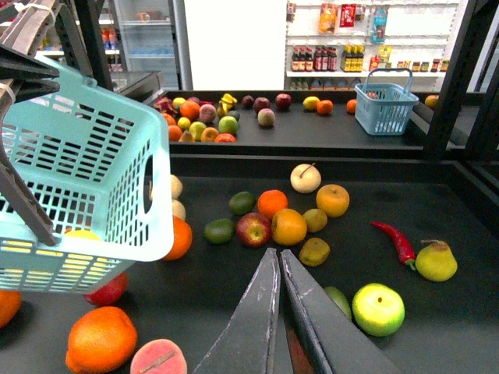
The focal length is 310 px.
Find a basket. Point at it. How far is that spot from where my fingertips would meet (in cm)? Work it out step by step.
Where the fingertips would meet: pixel (274, 260), depth ≈ 10.0 cm
Basket: pixel (82, 143), depth ≈ 53.7 cm
Ahead = object depth - fingertip depth = 53.7 - 10.0 = 43.7 cm
Right of the fingertips ≈ -29.9 cm
Down from the fingertips ≈ -10.4 cm
Distance = √(ahead² + right² + down²) = √(43.7² + (-29.9)² + (-10.4)²) = 54.0 cm
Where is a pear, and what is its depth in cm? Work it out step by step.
Pixel: (435, 261)
Edge pixels: (436, 240), (436, 281)
Apparent size = 281 - 240 = 41 px
Physical size ≈ 8.0 cm
Distance from the camera = focal length · physical size / apparent size = 310 · 8.0 / 41 = 60.5 cm
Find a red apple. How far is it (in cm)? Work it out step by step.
Pixel: (253, 227)
Edge pixels: (235, 229), (270, 229)
Apparent size = 270 - 235 = 35 px
Physical size ≈ 8.1 cm
Distance from the camera = focal length · physical size / apparent size = 310 · 8.1 / 35 = 71.7 cm
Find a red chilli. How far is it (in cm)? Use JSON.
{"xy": [402, 245], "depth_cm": 68.4}
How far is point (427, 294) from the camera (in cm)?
60.5
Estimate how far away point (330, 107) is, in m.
1.510
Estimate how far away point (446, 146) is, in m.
0.929
